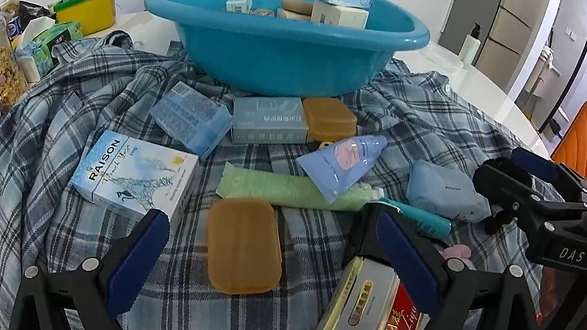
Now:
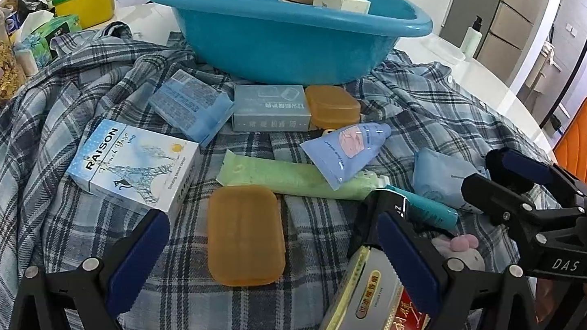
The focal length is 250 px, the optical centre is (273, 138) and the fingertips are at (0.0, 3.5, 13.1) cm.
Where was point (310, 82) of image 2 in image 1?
[308, 93]
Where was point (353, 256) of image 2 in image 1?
[347, 265]
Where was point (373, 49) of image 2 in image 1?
[371, 61]
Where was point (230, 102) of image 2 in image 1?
[229, 116]
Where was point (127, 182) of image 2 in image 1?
[130, 193]
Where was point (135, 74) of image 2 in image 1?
[136, 85]
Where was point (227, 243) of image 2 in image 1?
[226, 252]
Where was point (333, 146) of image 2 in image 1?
[328, 160]
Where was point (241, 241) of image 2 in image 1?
[239, 250]
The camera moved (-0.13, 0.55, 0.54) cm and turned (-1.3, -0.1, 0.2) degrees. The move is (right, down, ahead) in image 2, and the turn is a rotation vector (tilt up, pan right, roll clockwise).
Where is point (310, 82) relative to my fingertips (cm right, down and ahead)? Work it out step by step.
Same point in image 1: (308, 93)
Lens distortion: small
With the camera's turn undone = (308, 93) rotated by (1.3, 0.1, -0.2) degrees = (308, 87)
Disparity in y = 87 − 82 = 5 px, too small to triangulate
Estimated depth ≈ 23.0 cm
Right of the camera ≈ 3.5 cm
Down from the camera ≈ -5.3 cm
Offset = (right, down, depth) − fingertips = (3.5, -5.3, 23.0) − (0.0, 3.5, 13.1) = (3.5, -8.8, 9.9) cm
Is that point where the fingertips would close? no
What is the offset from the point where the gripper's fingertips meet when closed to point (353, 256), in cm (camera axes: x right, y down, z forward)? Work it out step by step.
Same point in image 1: (347, 265)
Lens distortion: too large to triangulate
Estimated depth ≈ 13.1 cm
Right of the camera ≈ 4.8 cm
Down from the camera ≈ 7.0 cm
Offset = (right, down, depth) − fingertips = (4.8, 7.0, 13.1) − (0.0, 3.5, 13.1) = (4.8, 3.5, 0.0) cm
Is that point where the fingertips would close? no
